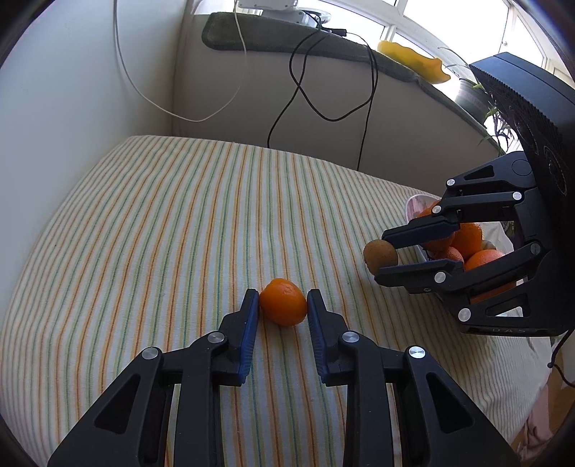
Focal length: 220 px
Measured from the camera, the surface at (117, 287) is 103 millimeters away.
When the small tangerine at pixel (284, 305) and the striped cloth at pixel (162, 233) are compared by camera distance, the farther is the striped cloth.
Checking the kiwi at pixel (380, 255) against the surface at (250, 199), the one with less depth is the kiwi at pixel (380, 255).
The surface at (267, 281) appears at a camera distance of 137 millimeters.
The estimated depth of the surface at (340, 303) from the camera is 139 millimeters.
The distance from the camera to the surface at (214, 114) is 364 millimeters.
